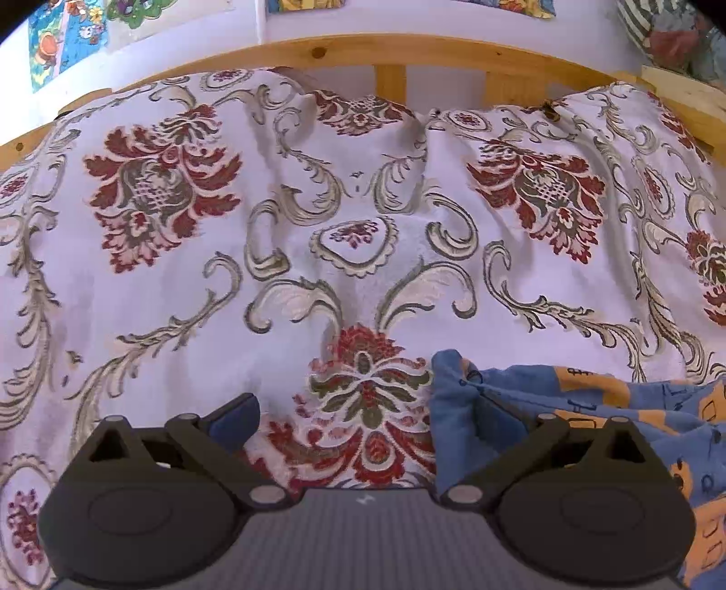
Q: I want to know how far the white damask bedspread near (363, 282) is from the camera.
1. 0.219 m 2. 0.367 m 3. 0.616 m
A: 1
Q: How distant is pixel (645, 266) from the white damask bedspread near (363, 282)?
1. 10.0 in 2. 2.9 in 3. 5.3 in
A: 1
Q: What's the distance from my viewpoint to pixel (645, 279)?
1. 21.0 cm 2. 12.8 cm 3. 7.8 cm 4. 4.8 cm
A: 1
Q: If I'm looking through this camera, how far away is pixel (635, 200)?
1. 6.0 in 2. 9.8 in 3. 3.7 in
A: 2
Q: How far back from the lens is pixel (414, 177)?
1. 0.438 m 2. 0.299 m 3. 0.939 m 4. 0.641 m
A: 2
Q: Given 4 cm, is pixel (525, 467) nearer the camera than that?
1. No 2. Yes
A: 1
